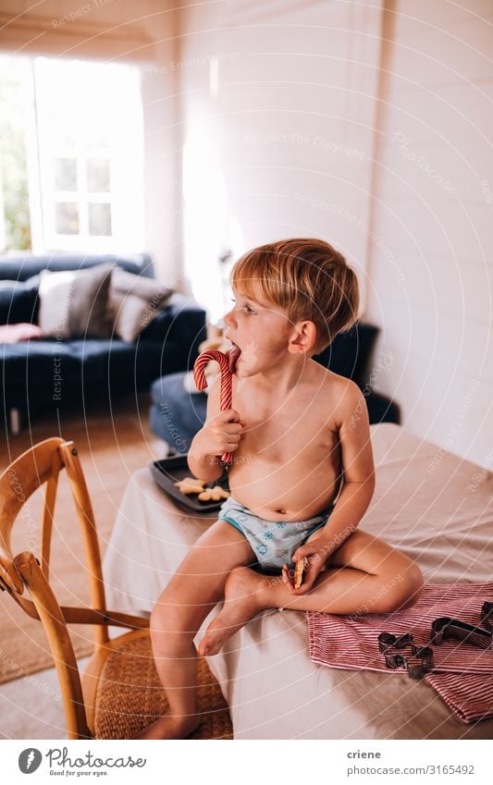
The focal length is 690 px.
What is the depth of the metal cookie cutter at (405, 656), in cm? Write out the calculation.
Opposite edges: (377, 642), (433, 664)
True span across the view ≈ 6.5 cm
Apparent span = √((433 - 377)² + (664 - 642)²) = 60 px
Depth = focal length · true span / apparent span = 690 · 6.5 / 60 = 74.8 cm
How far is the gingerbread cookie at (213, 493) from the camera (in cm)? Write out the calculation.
Opposite edges: (197, 496), (229, 492)
True span across the view ≈ 5.0 cm
Apparent span = √((229 - 197)² + (496 - 492)²) = 32 px
Depth = focal length · true span / apparent span = 690 · 5.0 / 32 = 107.8 cm
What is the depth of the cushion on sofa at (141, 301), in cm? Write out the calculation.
Opposite edges: (128, 272), (128, 343)
True span across the view ≈ 28.3 cm
Apparent span = 343 - 272 = 71 px
Depth = focal length · true span / apparent span = 690 · 28.3 / 71 = 275.0 cm
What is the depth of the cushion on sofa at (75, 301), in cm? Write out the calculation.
Opposite edges: (76, 270), (76, 339)
True span across the view ≈ 26.8 cm
Apparent span = 339 - 270 = 69 px
Depth = focal length · true span / apparent span = 690 · 26.8 / 69 = 268.0 cm
